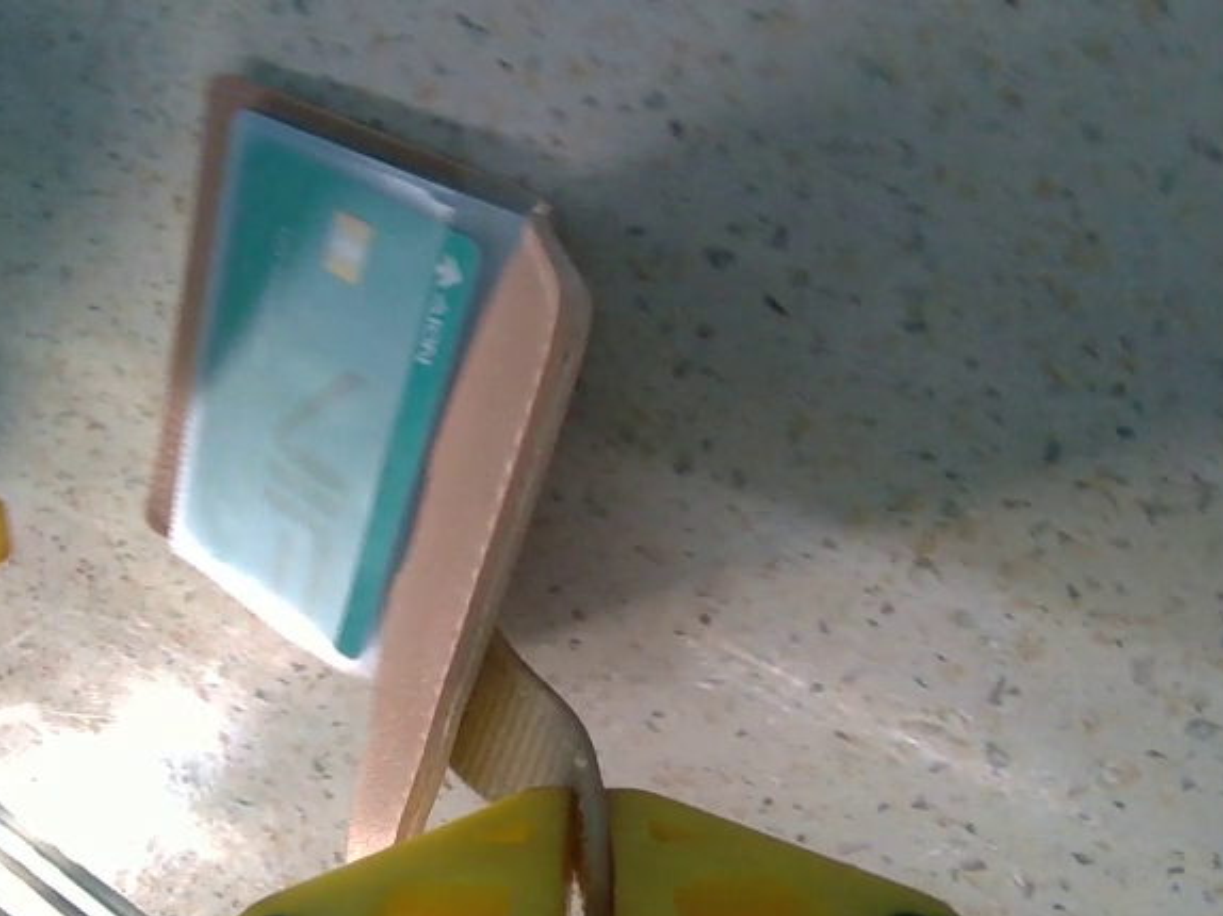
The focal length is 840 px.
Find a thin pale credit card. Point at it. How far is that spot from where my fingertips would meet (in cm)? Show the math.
Where the fingertips would meet: pixel (586, 829), depth: about 9.3 cm
Thin pale credit card: pixel (341, 292), depth: about 15.5 cm
Forward = object depth - fingertip depth = 15.5 - 9.3 = 6.2 cm
Right of the fingertips: about -4.5 cm
Down from the fingertips: about -7.7 cm
Distance = sqrt(forward^2 + right^2 + down^2) = sqrt(6.2^2 + (-4.5)^2 + (-7.7)^2) = 10.9 cm
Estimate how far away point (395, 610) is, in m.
0.158
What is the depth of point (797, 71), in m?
0.121
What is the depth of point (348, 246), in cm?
15.2
